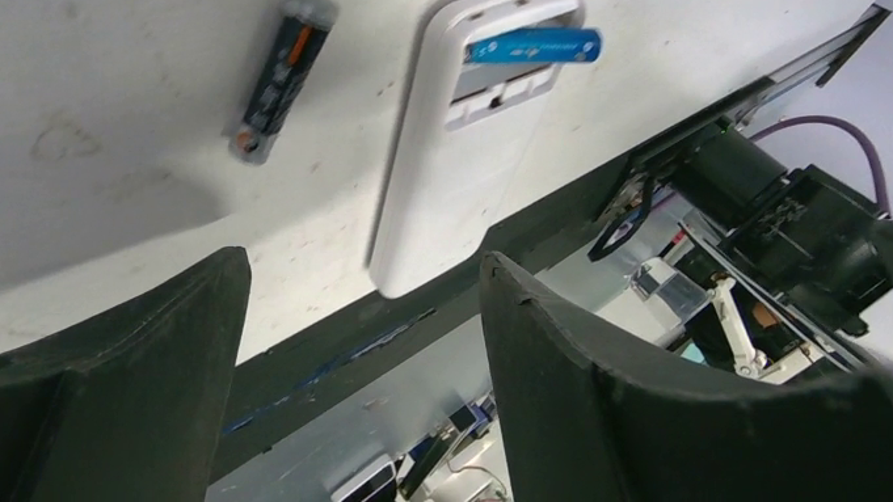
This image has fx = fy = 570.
**Question:** To check whether a tray fits between them, you run a ruler from the dark battery @ x=310, y=11 toward the blue battery @ x=530, y=43. Which way in the picture does it point, left or right?
**Answer:** right

**Question:** Passing an item from the spot of the blue battery @ x=530, y=43 to the spot of the dark battery @ x=310, y=11, which image direction does it move: right or left?
**Answer:** left

